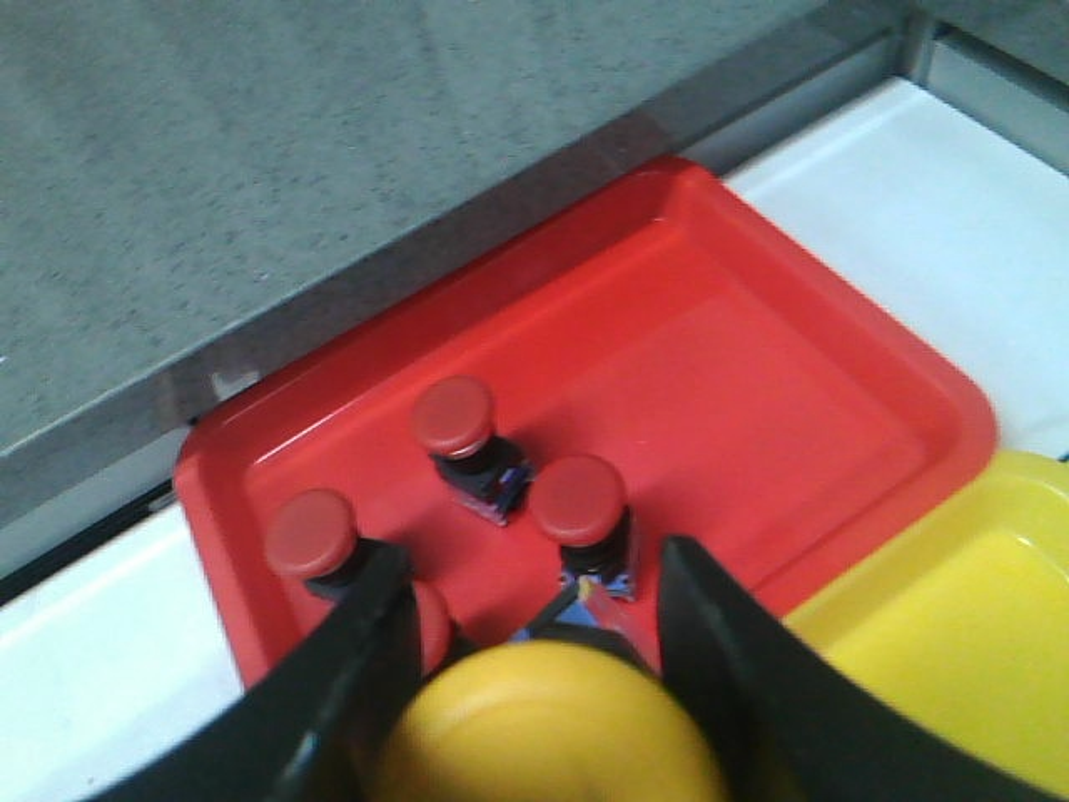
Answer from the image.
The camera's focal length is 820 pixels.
- Looking at the picture, what's the actual width of the red button at [577, 502] in cm?
- 3.6 cm
- Distance of the red tray at [655, 333] from the lens in cm?
- 44.5 cm.
- What's the distance between the red tray at [655, 333] and the red button at [577, 502] in cm?
- Looks like 15.9 cm.
